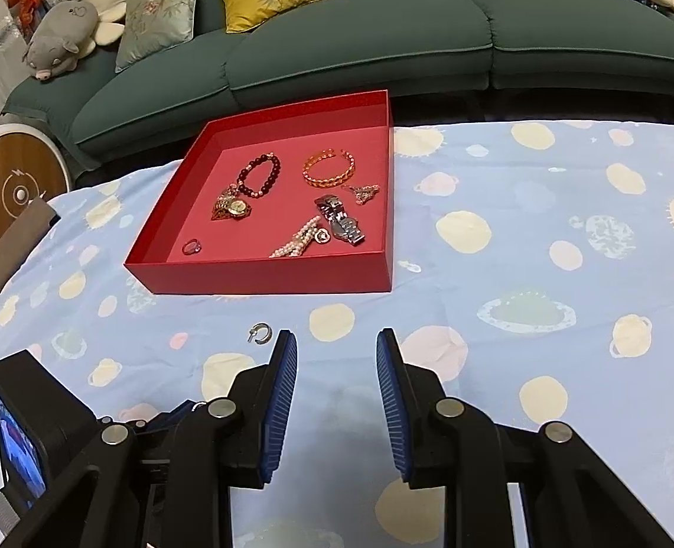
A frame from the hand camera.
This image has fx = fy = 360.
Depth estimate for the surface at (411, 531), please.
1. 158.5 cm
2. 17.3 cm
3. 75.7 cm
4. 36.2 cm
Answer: 2. 17.3 cm
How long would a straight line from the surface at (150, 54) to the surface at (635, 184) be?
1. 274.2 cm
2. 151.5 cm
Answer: 2. 151.5 cm
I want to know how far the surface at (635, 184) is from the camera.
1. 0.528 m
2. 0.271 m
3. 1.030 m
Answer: 2. 0.271 m
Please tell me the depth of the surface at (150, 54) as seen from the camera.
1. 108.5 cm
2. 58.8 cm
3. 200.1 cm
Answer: 1. 108.5 cm
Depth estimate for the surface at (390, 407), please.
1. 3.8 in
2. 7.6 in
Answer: 1. 3.8 in
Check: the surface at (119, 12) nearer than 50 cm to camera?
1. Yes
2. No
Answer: 2. No
